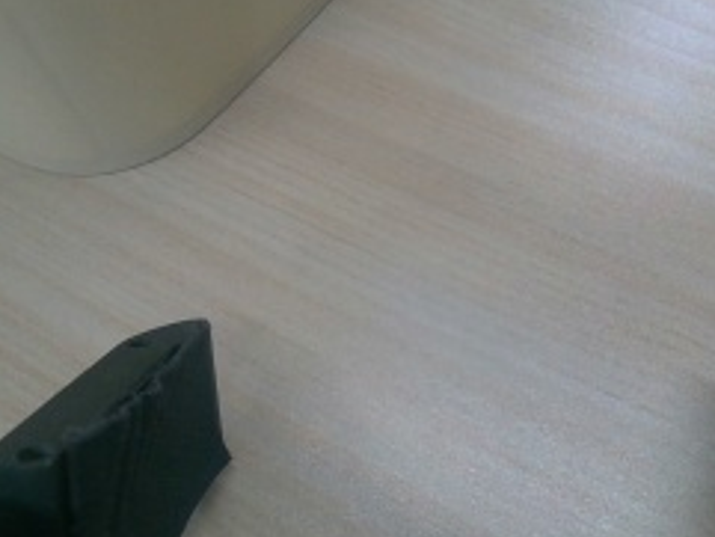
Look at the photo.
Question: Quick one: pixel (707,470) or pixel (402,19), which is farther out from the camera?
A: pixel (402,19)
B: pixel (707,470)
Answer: A: pixel (402,19)

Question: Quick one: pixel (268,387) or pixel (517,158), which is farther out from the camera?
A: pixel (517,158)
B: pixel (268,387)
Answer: A: pixel (517,158)

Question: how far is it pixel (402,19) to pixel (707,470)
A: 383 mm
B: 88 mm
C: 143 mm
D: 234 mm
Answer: C: 143 mm

